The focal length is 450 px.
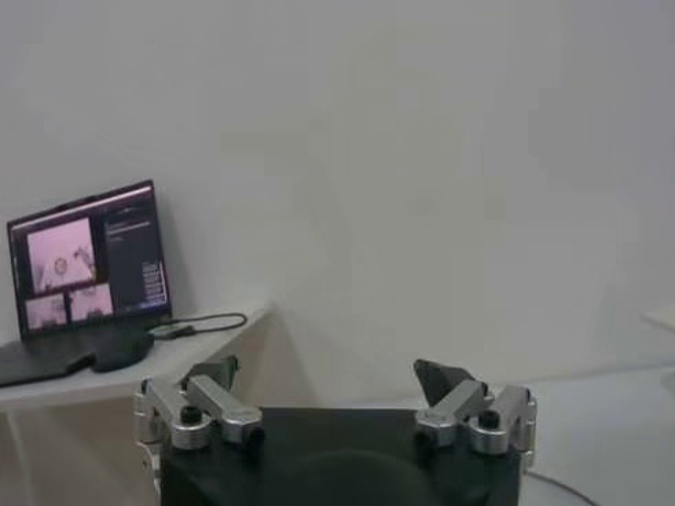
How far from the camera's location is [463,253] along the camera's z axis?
0.727 m

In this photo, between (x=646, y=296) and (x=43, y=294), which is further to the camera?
(x=43, y=294)

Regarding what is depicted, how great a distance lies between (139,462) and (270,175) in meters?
0.644

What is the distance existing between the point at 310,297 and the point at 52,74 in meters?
0.688

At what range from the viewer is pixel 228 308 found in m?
0.830

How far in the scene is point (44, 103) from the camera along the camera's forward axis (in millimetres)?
886

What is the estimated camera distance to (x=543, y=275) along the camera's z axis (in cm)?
70.3

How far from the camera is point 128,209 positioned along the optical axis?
2.720 feet

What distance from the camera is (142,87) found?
831mm

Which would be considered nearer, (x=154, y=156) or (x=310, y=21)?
(x=310, y=21)

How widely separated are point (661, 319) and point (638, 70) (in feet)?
1.472

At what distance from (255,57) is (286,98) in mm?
93

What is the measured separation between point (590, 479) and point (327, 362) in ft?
1.385

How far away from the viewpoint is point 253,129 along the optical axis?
31.03 inches

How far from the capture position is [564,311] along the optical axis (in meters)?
0.701

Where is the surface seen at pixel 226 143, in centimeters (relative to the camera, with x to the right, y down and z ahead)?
(-20.1, -19.6, 80.3)

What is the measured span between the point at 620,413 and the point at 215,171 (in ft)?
2.341

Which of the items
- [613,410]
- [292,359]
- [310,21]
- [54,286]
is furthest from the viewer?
[54,286]

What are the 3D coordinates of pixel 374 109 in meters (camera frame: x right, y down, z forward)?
(0.059, -0.232, 0.736)

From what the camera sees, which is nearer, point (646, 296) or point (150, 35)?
point (646, 296)

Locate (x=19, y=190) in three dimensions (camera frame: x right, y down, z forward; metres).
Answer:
(-0.681, -0.134, 0.922)

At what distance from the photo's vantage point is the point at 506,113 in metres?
0.691

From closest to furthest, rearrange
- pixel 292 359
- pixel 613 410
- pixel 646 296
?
1. pixel 613 410
2. pixel 646 296
3. pixel 292 359
